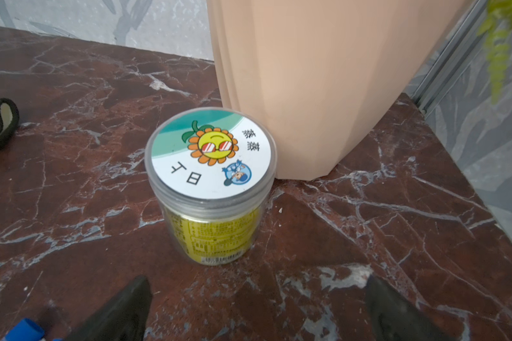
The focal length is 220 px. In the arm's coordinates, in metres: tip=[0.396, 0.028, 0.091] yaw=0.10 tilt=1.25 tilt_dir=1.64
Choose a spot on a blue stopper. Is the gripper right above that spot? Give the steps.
Blue stopper: pixel (25, 334)
Going straight down, the gripper lands at: (243, 326)
Error right in the picture ~ -0.130 m
Error up in the picture ~ -0.010 m
Picture right, in the arm's axes = (cos(yaw), sin(yaw)) = (cos(0.10), sin(0.10)) = (0.995, 0.100)
Picture up, in the arm's axes = (-sin(yaw), cos(yaw)) = (-0.100, 0.995)
Move = error right * picture right + error up * picture up = -0.130 * (0.995, 0.100) + (-0.010) * (-0.100, 0.995) = (-0.128, -0.023) m
Target = tip + move = (0.396, 0.028) + (-0.128, -0.023) = (0.268, 0.005) m
Distance to move = sqrt((-0.128)**2 + (-0.023)**2) = 0.130 m
Lined up (within 0.02 m)? 0.130 >= 0.02, so no
